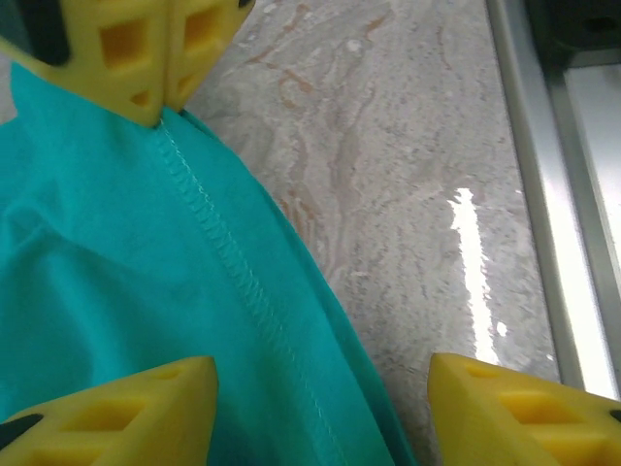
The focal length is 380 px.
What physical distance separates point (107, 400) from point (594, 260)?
143mm

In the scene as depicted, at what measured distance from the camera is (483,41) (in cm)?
14.8

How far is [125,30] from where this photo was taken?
67mm

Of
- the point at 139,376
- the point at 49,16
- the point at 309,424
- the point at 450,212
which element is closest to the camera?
the point at 49,16

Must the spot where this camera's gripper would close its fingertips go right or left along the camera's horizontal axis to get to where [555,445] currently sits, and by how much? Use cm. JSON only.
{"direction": "right", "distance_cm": 3.5}

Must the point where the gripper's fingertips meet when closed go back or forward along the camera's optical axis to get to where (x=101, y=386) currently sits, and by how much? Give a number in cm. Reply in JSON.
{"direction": "back", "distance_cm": 1.9}

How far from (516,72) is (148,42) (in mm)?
132

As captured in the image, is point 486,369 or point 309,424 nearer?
point 486,369

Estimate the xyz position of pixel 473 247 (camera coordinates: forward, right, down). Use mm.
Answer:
(128, 54, 5)

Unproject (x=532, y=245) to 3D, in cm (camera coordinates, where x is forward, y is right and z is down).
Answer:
(12.6, 7.3, 0.4)

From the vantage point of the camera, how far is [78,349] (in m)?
0.12

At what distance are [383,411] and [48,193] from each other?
0.14 m

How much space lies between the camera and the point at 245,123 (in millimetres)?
148

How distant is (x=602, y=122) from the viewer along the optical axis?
13.5 cm

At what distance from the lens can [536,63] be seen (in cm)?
14.4

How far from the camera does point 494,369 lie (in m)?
0.08

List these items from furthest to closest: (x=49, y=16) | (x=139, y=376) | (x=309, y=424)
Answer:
(x=309, y=424) > (x=139, y=376) > (x=49, y=16)

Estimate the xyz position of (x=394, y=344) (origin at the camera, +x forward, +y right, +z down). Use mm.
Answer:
(122, 26, 36)

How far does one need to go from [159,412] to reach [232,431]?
5.8cm

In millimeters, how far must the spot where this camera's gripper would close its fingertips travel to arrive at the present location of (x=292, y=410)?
25

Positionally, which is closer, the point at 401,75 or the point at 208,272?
the point at 208,272

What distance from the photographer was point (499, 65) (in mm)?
144

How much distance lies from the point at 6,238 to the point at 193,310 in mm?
73

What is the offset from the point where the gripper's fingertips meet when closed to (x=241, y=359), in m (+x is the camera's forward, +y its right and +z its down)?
(0.024, -0.024, 0.004)

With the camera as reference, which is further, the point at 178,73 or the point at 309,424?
the point at 309,424

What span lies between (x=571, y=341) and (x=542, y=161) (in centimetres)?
6.1

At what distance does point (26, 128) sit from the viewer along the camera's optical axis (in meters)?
0.14
